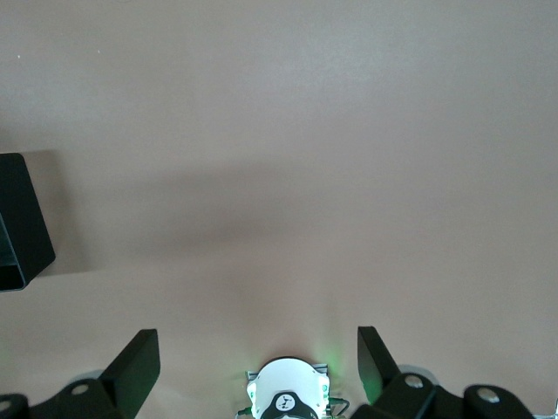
**Which is closest to the camera between point (39, 82) and point (228, 354)?**
Point (39, 82).

**farther from camera: point (36, 232) or point (156, 325)?**
Point (156, 325).

**Depth estimate for the box located at (22, 227), please.**
0.590 m.

**Tell me how far into the scene point (453, 41) sits, measured from the camera.**
0.563 m.

